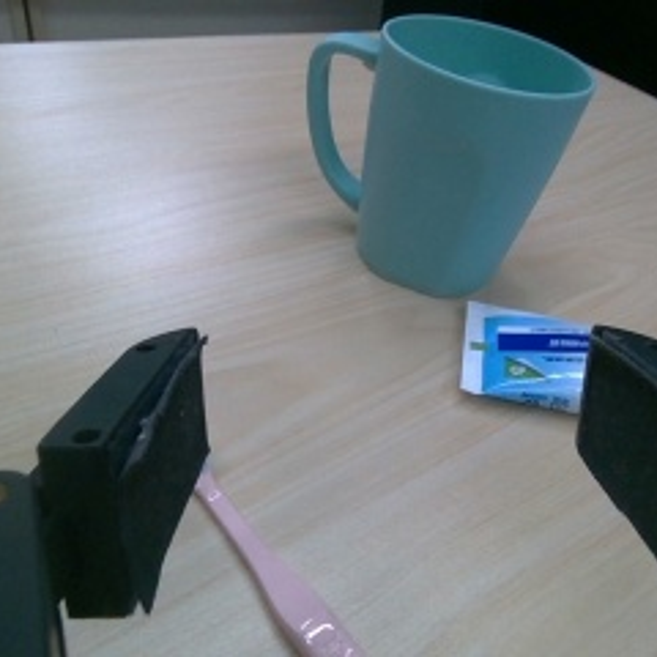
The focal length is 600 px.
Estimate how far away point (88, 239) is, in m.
0.267
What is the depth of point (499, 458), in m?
0.216
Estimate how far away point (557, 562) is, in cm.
18.9
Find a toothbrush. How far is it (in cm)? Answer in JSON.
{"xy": [313, 630], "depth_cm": 16.1}
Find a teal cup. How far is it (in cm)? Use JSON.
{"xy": [483, 94], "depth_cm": 20.6}
